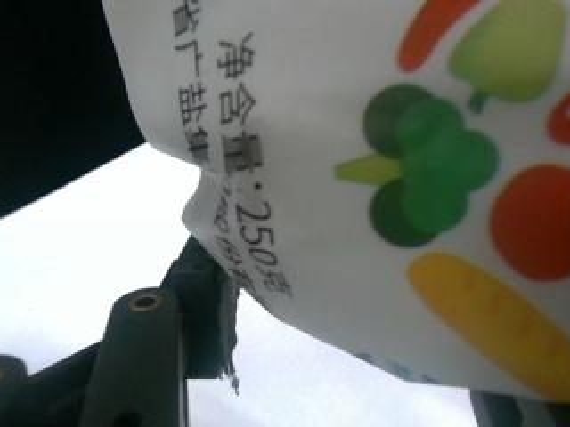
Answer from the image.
- Work out which of point (47, 404) and point (366, 372) is closer to the camera. Reply in plain English.
- Point (47, 404) is the nearer one.
- At what distance from the camera does point (212, 324) appear? Roughly is fine. Reply in plain English.
- It's roughly 82mm from the lens.
- Give me the range from the camera to point (278, 333). Roughly is fine. Reply in plain English.
- I'd say 195mm.
